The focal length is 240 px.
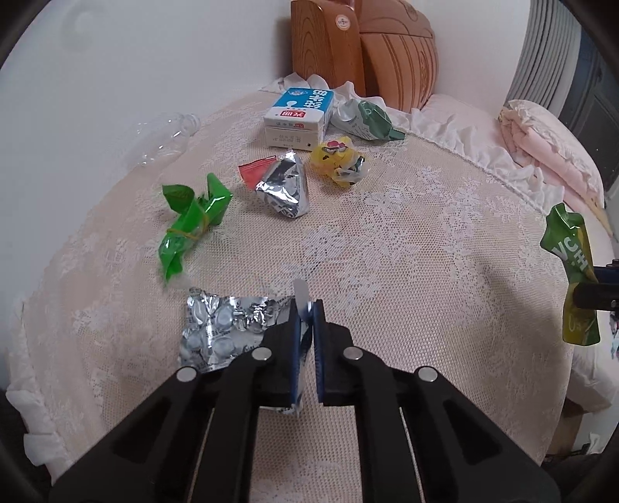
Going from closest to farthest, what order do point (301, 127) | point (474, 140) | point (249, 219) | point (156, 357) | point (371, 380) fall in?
1. point (371, 380)
2. point (156, 357)
3. point (249, 219)
4. point (301, 127)
5. point (474, 140)

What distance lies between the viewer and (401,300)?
0.521ft

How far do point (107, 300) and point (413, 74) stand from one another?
3.248 feet

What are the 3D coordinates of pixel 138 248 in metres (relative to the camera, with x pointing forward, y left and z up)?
(0.187, 0.158, 0.004)

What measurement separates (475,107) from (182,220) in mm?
1966

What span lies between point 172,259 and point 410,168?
25.2 cm

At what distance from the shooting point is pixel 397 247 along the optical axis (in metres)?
0.183

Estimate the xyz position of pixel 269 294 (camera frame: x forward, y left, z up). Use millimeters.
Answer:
(165, 25, -30)

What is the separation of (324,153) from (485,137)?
1308 mm

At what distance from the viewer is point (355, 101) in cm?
24.3

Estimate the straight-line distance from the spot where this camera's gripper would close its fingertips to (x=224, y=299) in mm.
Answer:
59

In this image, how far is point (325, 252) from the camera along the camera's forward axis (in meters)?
0.183

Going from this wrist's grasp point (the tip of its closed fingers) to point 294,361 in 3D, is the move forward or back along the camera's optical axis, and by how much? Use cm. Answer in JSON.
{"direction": "back", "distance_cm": 5.4}

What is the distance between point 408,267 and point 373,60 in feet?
1.633

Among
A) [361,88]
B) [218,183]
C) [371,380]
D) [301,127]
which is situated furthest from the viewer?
[361,88]

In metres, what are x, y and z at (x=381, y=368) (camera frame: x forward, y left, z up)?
(0.069, -0.025, -0.038)

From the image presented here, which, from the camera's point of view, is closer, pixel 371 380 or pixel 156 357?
pixel 371 380

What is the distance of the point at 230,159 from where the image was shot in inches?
9.91

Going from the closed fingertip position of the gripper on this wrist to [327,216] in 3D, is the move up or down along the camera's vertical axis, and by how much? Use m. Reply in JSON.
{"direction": "up", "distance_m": 0.065}

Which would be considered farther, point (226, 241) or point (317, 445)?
point (226, 241)

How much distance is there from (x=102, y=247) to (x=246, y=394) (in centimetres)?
24.5

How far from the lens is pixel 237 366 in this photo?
0.229 feet

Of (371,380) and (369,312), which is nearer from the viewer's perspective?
(371,380)

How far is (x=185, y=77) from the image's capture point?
0.245m

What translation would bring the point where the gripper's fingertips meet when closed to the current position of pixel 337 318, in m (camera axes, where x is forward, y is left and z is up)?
(0.024, -0.022, -0.009)

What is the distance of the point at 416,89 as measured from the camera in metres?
0.675

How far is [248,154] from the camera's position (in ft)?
0.840
